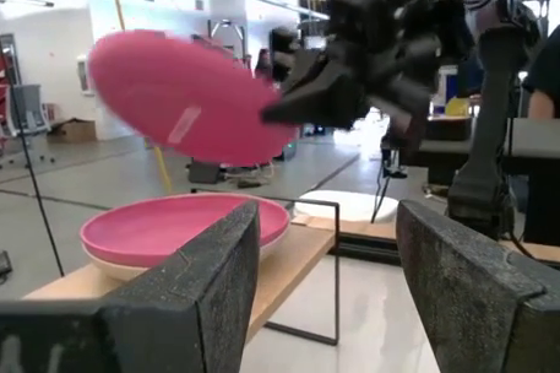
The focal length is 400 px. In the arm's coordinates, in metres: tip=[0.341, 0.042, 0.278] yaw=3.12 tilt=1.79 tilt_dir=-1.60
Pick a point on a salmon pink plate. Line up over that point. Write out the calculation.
Salmon pink plate: at (137, 232)
Where the gripper would land: below the picture
Error right in the picture ≈ -0.167 m
Error up in the picture ≈ 0.267 m
Picture right, in the arm's axes = (cos(yaw), sin(yaw)) = (cos(3.12), sin(3.12)) = (-1.000, 0.022)
Picture up, in the arm's axes = (-sin(yaw), cos(yaw)) = (-0.022, -1.000)
Move = error right * picture right + error up * picture up = -0.167 * (-1.000, 0.022) + 0.267 * (-0.022, -1.000) = (0.161, -0.271) m
New position = tip + move = (0.341, 0.042) + (0.161, -0.271) = (0.502, -0.229) m
Length of the move = sqrt(0.161^2 + (-0.271)^2) = 0.315 m
Lined up to begin with (within 0.02 m)? 0.315 >= 0.02, so no
